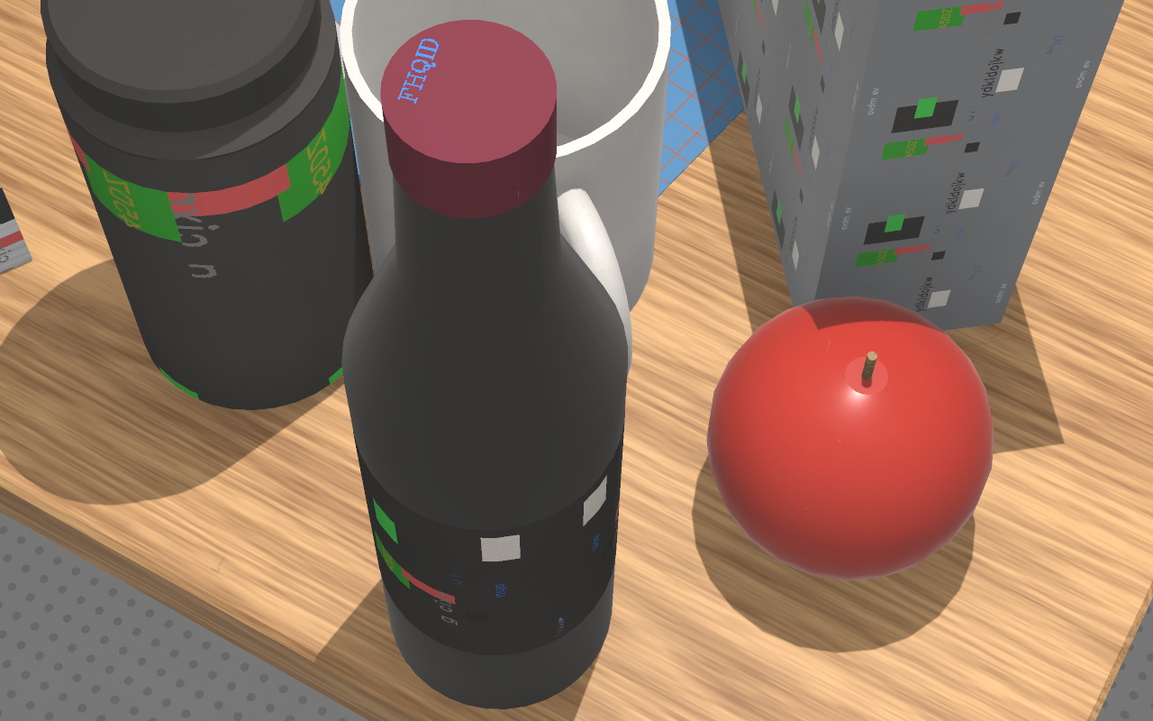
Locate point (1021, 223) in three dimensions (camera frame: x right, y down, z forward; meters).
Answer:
(0.118, -0.036, 0.545)

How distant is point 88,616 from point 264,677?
4.60 inches

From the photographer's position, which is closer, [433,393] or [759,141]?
[433,393]

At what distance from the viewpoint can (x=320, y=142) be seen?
1.602ft

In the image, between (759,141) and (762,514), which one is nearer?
(762,514)

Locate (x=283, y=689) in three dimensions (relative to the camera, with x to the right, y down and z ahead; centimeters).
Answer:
(-17.6, 19.8, 123.7)

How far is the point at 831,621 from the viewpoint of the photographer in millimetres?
550

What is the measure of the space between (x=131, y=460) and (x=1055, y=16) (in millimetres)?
276

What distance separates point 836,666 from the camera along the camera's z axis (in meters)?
0.544

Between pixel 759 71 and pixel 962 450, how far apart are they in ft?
0.468

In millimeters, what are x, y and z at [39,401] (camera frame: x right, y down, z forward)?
(-152, 12, 580)

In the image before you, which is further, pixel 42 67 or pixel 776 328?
pixel 42 67

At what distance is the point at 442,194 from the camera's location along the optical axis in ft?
1.153

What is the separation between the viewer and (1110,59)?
2.102 feet

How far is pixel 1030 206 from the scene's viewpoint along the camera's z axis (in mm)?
538

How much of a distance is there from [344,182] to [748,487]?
0.417ft

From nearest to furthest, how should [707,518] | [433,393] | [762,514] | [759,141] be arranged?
[433,393] → [762,514] → [707,518] → [759,141]

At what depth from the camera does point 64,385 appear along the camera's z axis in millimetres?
582

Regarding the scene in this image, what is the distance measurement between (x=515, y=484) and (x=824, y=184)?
0.502 ft

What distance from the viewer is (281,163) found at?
479 millimetres

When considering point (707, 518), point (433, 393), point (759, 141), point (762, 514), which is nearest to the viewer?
point (433, 393)

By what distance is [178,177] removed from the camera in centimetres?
47.1

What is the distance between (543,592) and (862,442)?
0.089 m
